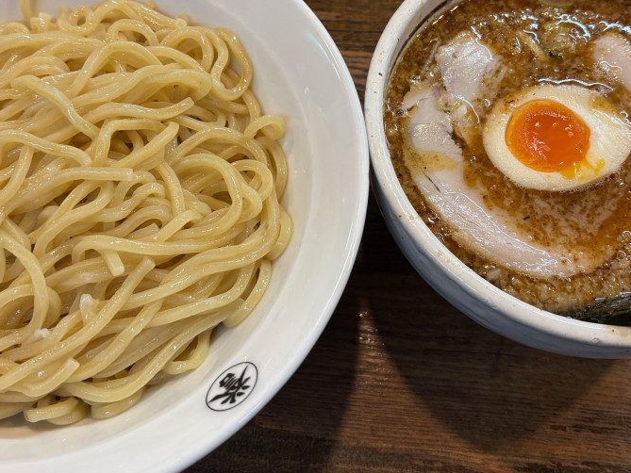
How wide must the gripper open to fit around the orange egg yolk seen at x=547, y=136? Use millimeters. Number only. 30
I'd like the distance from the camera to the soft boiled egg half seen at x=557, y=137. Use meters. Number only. 0.285
